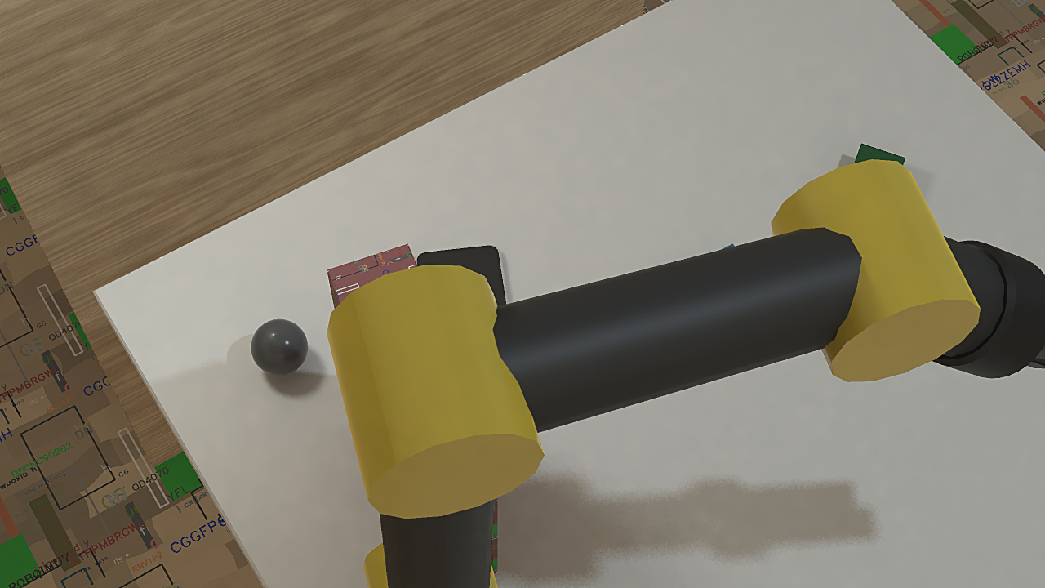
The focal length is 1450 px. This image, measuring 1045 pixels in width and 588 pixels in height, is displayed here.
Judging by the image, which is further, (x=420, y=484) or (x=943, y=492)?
(x=943, y=492)

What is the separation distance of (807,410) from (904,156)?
27.5 centimetres

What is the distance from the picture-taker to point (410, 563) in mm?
762

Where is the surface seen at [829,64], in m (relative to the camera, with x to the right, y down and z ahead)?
(0.285, -0.212, 1.341)

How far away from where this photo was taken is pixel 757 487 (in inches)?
44.34

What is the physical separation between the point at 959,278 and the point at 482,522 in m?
0.27

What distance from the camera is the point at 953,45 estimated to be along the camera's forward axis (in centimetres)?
245.0

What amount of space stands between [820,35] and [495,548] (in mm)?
609

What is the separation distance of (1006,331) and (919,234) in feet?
0.29

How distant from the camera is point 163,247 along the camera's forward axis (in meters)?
1.66

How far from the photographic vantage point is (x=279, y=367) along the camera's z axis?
114.1 centimetres

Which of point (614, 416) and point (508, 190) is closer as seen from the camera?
point (614, 416)

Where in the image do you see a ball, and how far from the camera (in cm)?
(279, 347), 113.4 cm

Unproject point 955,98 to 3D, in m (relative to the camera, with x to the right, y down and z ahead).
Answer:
(0.396, -0.179, 1.324)

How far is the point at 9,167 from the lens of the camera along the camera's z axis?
1.42 meters

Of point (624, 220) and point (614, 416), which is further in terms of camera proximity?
point (624, 220)

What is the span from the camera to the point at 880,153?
1263 mm

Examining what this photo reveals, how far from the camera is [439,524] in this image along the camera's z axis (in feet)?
2.32
